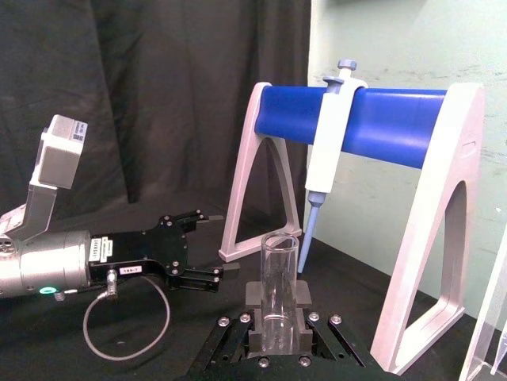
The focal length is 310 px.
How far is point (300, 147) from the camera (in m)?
0.883
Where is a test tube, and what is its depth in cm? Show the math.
Position in the image: (279, 249)
Opposite edges: (261, 293), (295, 293)
Span in the image = 295 - 261 = 34 px
Real span ≈ 1.5 cm
Depth = focal length · real span / span in the image = 310 · 1.5 / 34 = 13.7 cm
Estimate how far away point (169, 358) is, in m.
0.336
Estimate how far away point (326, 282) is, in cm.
46.0
